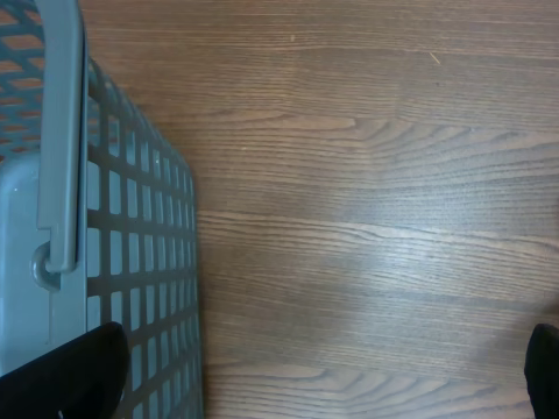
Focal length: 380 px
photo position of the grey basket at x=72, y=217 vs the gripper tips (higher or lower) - Higher.
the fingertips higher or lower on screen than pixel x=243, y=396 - Higher.
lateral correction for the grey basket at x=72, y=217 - Left.
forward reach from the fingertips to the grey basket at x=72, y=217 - 3 in.
